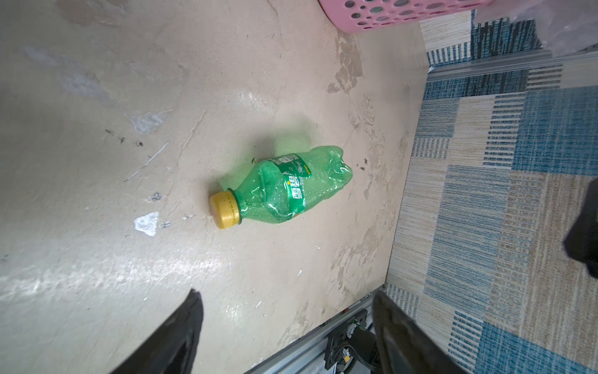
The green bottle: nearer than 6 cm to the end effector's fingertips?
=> No.
